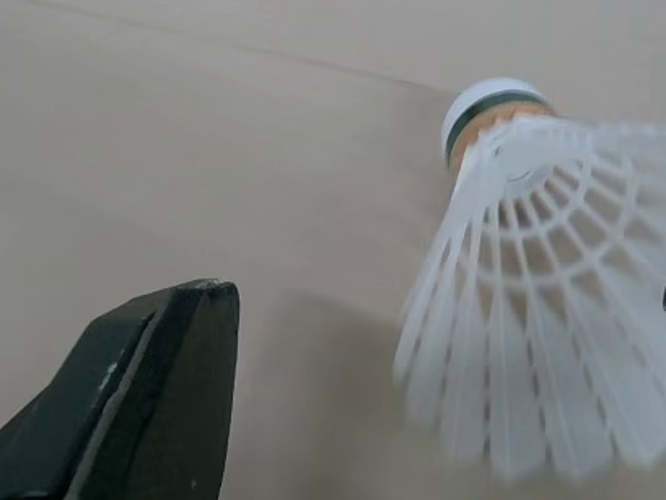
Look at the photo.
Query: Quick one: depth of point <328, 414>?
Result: Roughly 11 centimeters.
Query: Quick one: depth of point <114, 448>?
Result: Roughly 6 centimeters.
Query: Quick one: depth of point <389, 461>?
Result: Roughly 11 centimeters.
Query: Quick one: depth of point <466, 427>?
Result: Roughly 11 centimeters.
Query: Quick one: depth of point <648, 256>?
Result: Roughly 13 centimeters.
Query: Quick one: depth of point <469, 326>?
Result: Roughly 13 centimeters.
